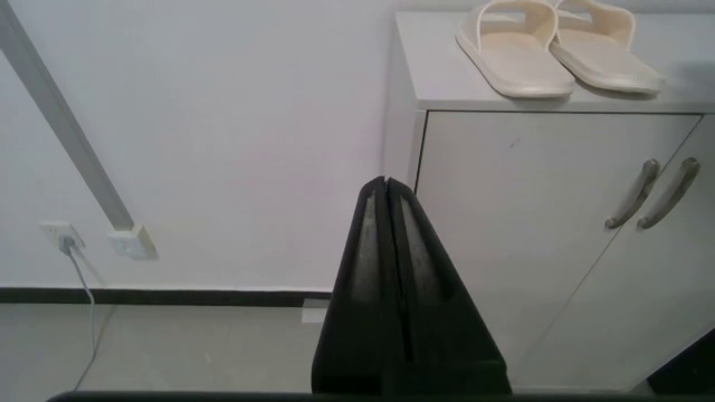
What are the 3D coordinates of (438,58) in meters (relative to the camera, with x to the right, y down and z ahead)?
(0.075, -0.131, 0.317)

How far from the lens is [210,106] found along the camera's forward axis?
528 millimetres

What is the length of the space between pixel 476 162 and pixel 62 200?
0.71 meters

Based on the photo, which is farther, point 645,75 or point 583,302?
point 583,302

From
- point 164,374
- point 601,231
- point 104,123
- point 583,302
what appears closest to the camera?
point 601,231

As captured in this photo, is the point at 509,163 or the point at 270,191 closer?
the point at 509,163

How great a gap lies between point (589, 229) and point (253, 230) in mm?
541

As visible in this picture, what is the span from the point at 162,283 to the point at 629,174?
84.2 centimetres

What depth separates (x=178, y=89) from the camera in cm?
51.2

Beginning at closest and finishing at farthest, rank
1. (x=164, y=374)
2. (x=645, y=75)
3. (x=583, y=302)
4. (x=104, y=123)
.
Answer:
(x=645, y=75), (x=583, y=302), (x=104, y=123), (x=164, y=374)

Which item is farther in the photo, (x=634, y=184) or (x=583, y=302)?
(x=583, y=302)

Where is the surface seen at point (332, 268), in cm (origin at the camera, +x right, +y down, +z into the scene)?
(-4.4, 13.0, 76.0)

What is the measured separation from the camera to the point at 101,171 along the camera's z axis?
1.952ft

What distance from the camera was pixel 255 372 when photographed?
2.466ft

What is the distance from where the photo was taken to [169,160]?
0.59 metres

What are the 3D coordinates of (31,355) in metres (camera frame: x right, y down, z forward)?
(-0.681, 0.316, 0.762)

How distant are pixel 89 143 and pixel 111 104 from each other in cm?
8.9

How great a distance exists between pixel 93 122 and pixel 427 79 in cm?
52.2

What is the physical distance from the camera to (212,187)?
621mm

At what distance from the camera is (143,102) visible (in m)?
0.52

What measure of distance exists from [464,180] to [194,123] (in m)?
0.42

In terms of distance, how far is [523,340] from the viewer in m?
0.51

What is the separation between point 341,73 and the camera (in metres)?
0.50
